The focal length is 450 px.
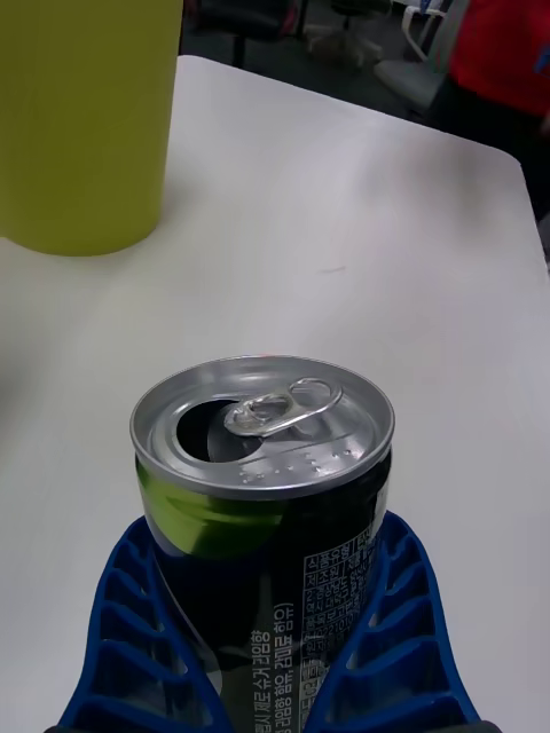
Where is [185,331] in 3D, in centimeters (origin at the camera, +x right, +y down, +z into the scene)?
(-7.1, -3.0, 36.3)

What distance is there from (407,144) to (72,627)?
733 millimetres

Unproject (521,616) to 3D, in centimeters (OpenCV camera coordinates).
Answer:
(15.1, 15.1, 27.1)

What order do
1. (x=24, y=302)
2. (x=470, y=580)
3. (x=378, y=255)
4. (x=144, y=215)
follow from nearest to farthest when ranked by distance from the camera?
(x=470, y=580) → (x=24, y=302) → (x=144, y=215) → (x=378, y=255)

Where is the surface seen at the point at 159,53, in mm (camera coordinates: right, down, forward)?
(-79, -220, 310)

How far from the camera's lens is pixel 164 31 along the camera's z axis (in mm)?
303

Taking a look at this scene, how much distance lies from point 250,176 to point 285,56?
3.444 meters

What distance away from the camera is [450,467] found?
33.0 cm

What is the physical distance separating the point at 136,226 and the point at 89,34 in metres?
0.157

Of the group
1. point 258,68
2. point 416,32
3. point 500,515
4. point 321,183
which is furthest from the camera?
point 258,68

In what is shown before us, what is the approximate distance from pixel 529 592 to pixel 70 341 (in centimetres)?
35.6

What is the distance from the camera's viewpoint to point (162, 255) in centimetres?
41.6

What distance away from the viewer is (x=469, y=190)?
0.632 metres

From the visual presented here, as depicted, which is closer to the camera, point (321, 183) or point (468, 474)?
point (468, 474)

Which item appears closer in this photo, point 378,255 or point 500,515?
point 500,515

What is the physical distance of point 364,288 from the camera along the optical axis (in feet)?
1.454

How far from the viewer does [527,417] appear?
1.238 feet

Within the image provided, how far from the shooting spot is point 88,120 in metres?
0.307

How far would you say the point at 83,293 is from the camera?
0.367 meters

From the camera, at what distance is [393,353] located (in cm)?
39.3

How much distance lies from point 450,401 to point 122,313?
27.8cm

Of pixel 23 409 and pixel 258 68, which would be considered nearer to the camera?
pixel 23 409

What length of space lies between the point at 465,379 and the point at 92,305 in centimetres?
32.0
